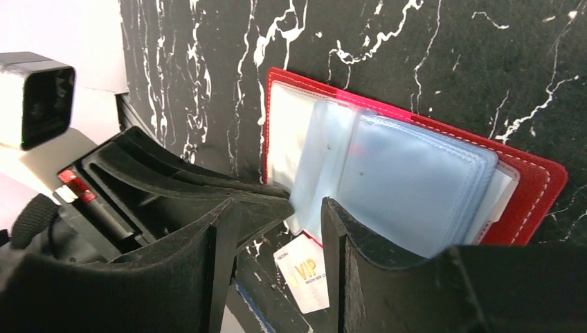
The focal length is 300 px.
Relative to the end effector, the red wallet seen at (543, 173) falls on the right.
